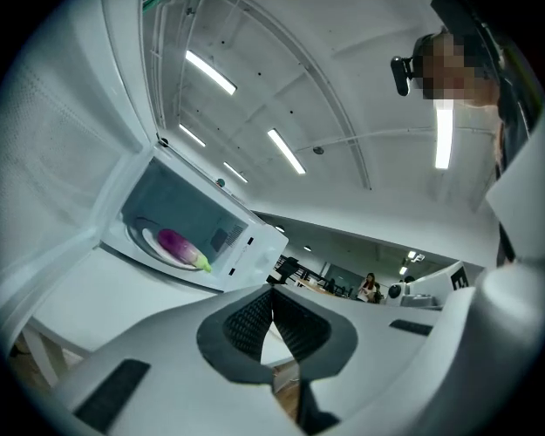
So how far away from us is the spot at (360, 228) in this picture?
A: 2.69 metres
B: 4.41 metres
A

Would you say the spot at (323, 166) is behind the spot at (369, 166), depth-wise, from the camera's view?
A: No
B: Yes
B

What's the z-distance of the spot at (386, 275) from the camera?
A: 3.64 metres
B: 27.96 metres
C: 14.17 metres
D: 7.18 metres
A

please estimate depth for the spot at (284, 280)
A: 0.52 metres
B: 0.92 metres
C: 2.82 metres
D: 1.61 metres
C

